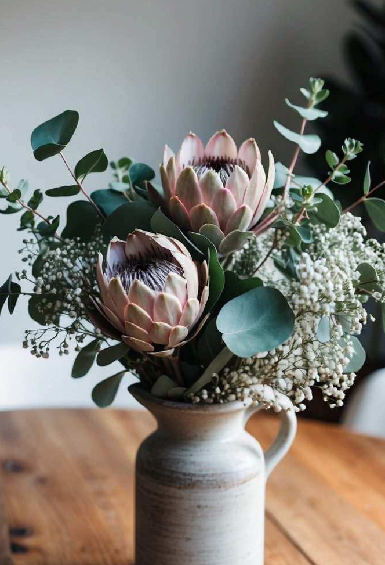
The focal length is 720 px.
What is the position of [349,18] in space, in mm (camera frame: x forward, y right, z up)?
(3044, 658, 1105)

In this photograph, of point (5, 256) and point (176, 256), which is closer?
point (176, 256)

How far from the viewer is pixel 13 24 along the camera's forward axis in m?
2.76

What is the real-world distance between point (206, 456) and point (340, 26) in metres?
2.69

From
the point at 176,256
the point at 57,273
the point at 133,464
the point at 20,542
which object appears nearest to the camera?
the point at 176,256

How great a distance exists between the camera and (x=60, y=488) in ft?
3.49

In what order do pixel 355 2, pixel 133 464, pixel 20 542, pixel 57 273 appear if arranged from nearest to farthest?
pixel 57 273 → pixel 20 542 → pixel 133 464 → pixel 355 2

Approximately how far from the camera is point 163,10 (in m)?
2.88

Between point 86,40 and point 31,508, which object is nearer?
point 31,508

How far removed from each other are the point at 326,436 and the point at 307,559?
16.6 inches

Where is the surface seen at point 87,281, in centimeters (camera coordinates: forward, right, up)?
(70, -10, 0)

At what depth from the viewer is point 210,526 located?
725 mm

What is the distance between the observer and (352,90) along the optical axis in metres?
2.85

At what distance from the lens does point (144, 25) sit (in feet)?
9.44

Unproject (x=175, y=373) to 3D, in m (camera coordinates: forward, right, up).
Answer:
(0.72, -0.02, -0.09)

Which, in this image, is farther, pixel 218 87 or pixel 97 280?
pixel 218 87

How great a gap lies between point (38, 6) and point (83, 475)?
2.18m

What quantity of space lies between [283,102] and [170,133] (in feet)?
1.59

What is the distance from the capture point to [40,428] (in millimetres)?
1297

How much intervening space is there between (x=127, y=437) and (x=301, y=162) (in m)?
2.01

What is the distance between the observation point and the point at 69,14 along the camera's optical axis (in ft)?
9.21

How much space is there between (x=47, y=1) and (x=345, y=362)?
249 centimetres

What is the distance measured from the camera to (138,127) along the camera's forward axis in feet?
9.59
